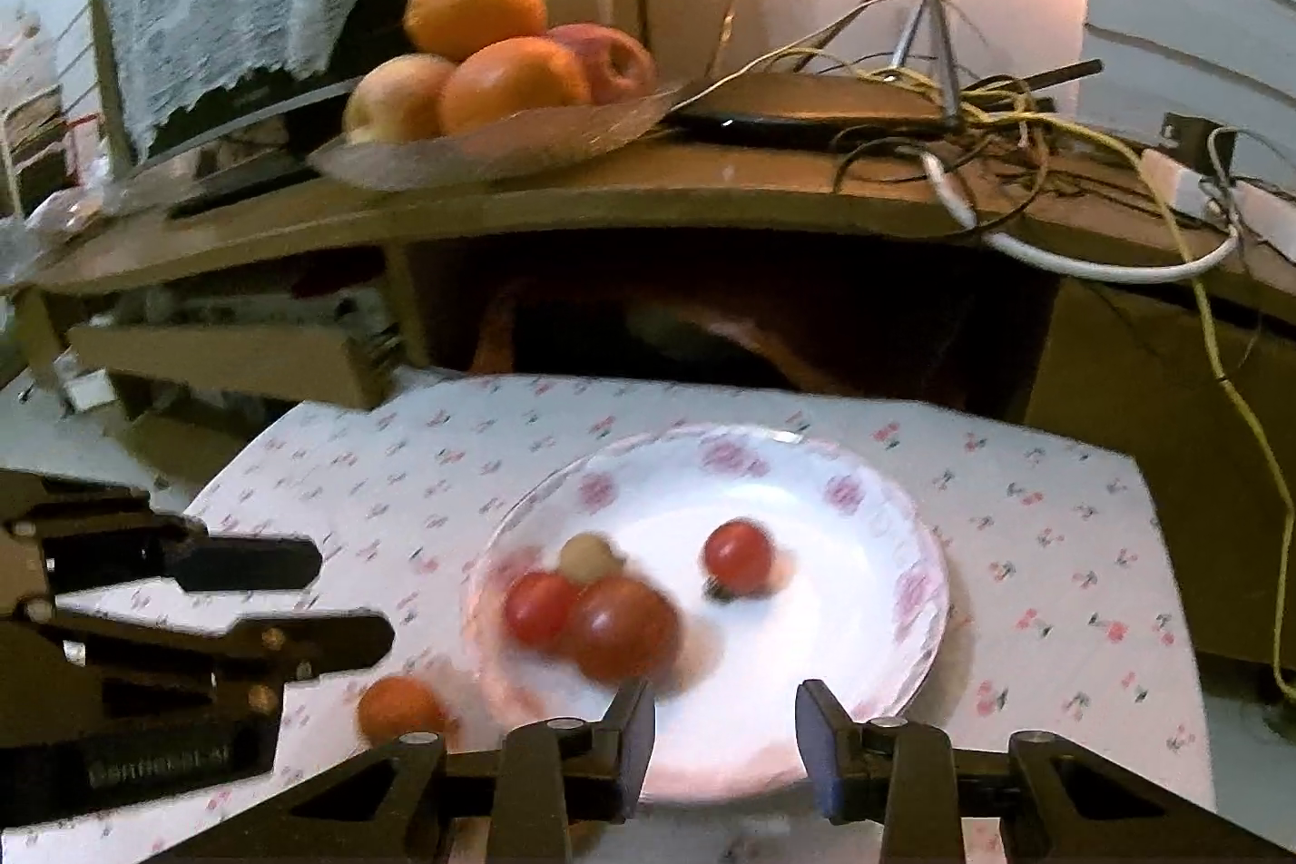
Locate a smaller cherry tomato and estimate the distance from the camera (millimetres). (541, 610), 243 millimeters
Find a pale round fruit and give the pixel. (588, 555)
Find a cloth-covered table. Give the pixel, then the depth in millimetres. (1072, 544), 296 millimeters
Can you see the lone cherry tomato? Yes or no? yes
